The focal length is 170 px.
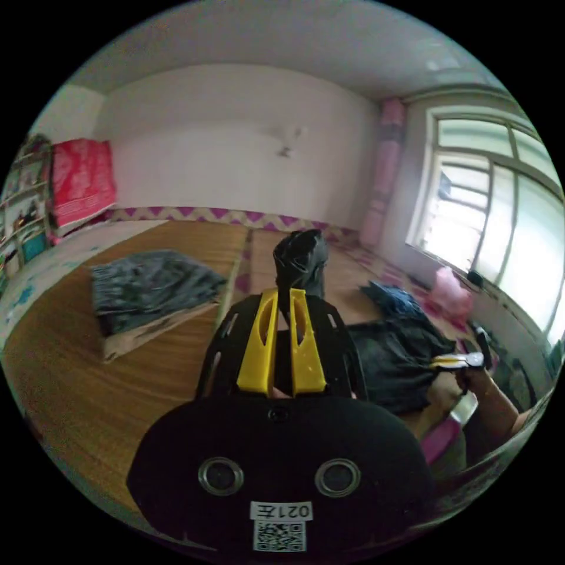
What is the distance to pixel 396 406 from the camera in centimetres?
34.9

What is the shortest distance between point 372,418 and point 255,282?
83.6 cm

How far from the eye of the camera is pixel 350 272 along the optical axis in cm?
132.2

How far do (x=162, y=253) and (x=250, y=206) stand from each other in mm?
1707

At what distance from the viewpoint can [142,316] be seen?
14.89 inches

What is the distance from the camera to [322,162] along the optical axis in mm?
1849

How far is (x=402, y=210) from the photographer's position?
1690 millimetres

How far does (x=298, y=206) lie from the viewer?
2155mm

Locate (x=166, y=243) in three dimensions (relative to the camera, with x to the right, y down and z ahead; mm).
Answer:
(-953, -358, 1098)

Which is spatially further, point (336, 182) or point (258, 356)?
point (336, 182)

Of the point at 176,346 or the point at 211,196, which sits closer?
the point at 176,346

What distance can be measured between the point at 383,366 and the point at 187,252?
1263 millimetres

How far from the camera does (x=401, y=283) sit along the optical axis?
55.65 inches

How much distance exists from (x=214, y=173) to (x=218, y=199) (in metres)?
0.34

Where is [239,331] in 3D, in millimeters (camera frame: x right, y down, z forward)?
(-25, 22, 85)

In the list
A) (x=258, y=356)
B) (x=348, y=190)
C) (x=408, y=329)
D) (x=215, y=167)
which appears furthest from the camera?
(x=348, y=190)

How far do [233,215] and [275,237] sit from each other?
724 mm

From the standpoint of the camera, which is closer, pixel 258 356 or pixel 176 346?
pixel 258 356

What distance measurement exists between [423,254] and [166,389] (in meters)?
2.31

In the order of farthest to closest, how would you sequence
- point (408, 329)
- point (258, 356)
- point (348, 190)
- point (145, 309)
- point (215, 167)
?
1. point (348, 190)
2. point (215, 167)
3. point (408, 329)
4. point (145, 309)
5. point (258, 356)

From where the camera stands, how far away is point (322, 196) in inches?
83.34

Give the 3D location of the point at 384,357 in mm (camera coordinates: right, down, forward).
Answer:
(364, 254, 531)

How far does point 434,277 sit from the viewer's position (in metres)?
1.39
